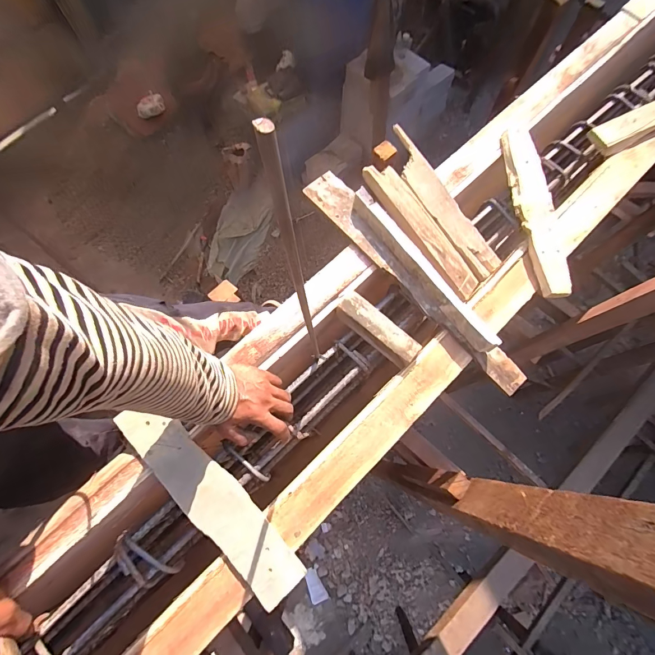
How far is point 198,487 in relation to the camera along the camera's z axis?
0.498 m

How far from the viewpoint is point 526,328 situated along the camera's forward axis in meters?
1.202

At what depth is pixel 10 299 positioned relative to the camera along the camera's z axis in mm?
179

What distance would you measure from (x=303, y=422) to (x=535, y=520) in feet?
1.091

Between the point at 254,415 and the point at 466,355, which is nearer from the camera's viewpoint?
the point at 254,415

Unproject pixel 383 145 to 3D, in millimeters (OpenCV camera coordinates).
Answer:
(162, -523, 1004)

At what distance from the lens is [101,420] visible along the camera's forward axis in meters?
0.903

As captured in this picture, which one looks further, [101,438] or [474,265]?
[101,438]

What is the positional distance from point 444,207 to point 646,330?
2.221m

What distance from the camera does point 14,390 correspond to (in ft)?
0.655

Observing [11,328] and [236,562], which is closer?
[11,328]

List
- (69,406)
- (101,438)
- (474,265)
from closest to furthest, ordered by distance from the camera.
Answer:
(69,406) → (474,265) → (101,438)

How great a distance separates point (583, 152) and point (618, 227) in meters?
0.907

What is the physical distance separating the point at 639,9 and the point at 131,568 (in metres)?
1.484

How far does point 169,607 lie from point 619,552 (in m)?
0.525

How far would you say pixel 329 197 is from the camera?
2.098 ft

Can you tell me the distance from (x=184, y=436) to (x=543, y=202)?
72.2 centimetres

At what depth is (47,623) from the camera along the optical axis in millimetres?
488

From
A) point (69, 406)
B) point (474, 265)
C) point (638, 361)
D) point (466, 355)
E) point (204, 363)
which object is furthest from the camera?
point (638, 361)

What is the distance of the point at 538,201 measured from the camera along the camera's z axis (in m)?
0.630

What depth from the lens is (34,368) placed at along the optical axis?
0.670 ft

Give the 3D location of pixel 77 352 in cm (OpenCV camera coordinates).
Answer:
(-16.3, 1.6, 22.9)

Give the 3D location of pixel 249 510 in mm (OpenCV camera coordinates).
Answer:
(-109, 255, 486)
